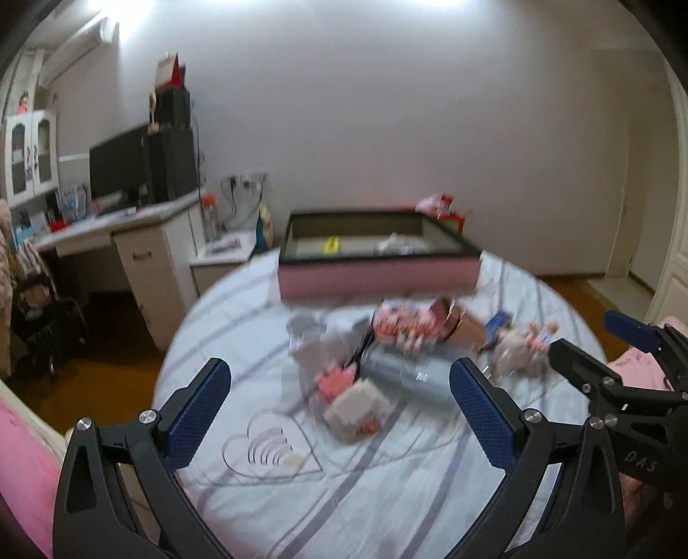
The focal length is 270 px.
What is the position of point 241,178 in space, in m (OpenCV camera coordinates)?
(-0.520, -0.561, 1.285)

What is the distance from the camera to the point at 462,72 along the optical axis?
105.1cm

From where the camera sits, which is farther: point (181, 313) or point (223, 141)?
point (223, 141)

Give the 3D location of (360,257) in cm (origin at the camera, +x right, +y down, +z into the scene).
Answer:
(2.7, -3.0, 31.3)

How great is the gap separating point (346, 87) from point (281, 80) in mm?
340

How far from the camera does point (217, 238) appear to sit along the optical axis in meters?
1.31

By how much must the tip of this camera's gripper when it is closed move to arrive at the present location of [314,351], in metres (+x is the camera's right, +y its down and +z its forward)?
(-0.016, 0.016, 0.058)

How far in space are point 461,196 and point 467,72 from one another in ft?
2.67

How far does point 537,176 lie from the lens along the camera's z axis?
136.6cm

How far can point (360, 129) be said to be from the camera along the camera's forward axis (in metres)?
1.22

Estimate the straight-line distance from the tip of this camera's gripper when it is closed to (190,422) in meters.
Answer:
0.08

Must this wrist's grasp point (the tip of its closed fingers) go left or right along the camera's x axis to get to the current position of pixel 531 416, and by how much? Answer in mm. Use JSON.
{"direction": "right", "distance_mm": 61}

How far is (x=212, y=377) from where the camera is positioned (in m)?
0.09

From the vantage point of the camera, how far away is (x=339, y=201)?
55.29 inches

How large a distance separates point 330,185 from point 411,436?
4.451 ft

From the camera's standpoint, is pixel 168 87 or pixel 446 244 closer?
pixel 446 244

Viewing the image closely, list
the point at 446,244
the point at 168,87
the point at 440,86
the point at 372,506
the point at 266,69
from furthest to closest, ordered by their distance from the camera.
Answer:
the point at 440,86 > the point at 266,69 > the point at 168,87 > the point at 446,244 > the point at 372,506

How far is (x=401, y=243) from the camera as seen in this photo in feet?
1.20

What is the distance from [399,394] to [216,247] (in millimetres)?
1239

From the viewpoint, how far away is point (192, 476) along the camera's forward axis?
124 mm

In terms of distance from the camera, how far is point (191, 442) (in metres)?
0.07

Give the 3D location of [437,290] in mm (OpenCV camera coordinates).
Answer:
(135, 10, 343)

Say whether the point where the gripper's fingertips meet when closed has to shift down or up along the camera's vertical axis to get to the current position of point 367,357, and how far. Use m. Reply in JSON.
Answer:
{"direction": "down", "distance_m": 0.024}

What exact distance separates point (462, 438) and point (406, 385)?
62 mm

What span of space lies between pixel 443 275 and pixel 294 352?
235 mm

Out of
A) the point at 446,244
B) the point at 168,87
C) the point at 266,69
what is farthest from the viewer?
the point at 266,69

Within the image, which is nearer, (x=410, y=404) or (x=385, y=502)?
(x=385, y=502)
